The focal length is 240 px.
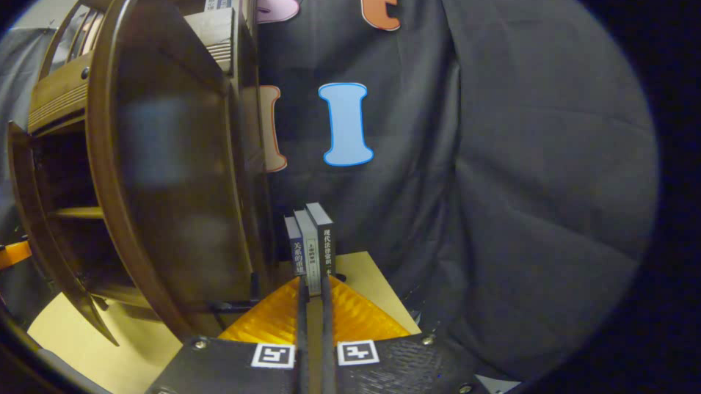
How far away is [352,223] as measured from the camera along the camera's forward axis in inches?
29.81

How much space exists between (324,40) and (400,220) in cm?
72.3

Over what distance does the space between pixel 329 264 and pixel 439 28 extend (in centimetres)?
101.9

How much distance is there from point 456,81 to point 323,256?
79.9 centimetres

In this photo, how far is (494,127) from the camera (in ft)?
1.983

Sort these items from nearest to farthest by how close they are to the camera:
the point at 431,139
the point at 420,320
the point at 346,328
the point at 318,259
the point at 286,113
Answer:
the point at 346,328, the point at 318,259, the point at 286,113, the point at 431,139, the point at 420,320

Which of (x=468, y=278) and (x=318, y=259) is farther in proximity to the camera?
(x=468, y=278)

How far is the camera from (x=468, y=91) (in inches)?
26.54

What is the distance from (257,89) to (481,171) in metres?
0.717

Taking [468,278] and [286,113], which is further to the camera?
[468,278]

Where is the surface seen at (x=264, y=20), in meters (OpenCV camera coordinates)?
(-0.242, -0.638, 0.507)

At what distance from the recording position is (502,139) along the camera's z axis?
0.584 metres

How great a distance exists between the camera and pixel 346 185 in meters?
0.727

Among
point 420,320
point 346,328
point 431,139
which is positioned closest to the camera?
point 346,328

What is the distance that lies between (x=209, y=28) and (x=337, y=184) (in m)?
0.579

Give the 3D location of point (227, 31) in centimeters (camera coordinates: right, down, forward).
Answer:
(-16.4, -27.1, 22.2)

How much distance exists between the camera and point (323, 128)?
2.157 feet

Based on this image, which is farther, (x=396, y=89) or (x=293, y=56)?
(x=396, y=89)

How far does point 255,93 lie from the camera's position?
45.3cm

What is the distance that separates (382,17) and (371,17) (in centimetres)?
5.0

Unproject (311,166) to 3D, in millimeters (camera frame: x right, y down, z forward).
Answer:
(-113, -102, 674)

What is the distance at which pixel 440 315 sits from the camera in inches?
34.26

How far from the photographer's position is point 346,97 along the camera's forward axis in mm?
658
